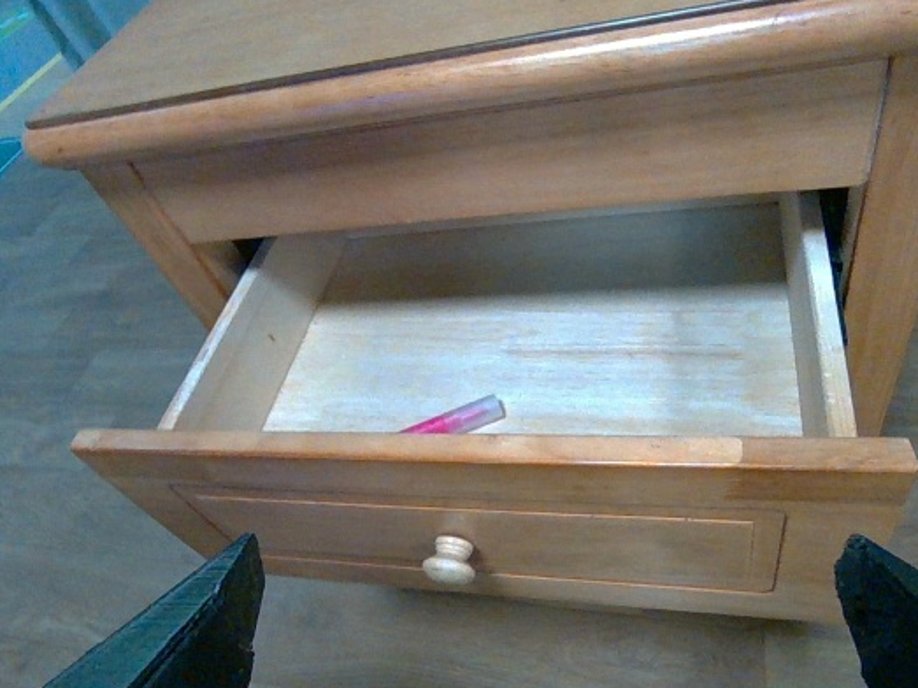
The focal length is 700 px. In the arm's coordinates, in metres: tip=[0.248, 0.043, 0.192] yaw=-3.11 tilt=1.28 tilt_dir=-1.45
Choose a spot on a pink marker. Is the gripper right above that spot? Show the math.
Pink marker: pixel (455, 416)
Where the gripper would land: below the image
Error right in the image ≈ -0.088 m
Error up in the image ≈ 0.232 m
Image right, in the arm's axes = (cos(yaw), sin(yaw)) = (cos(-3.11), sin(-3.11)) = (-1.000, -0.032)
Image up, in the arm's axes = (-sin(yaw), cos(yaw)) = (0.032, -1.000)
Move = error right * image right + error up * image up = -0.088 * (-1.000, -0.032) + 0.232 * (0.032, -1.000) = (0.095, -0.229) m
Goal = tip + move = (0.248, 0.043) + (0.095, -0.229) = (0.343, -0.186) m
Distance to move = sqrt(0.095^2 + (-0.229)^2) = 0.248 m
Lined up (within 0.02 m)? 0.248 >= 0.02, so no
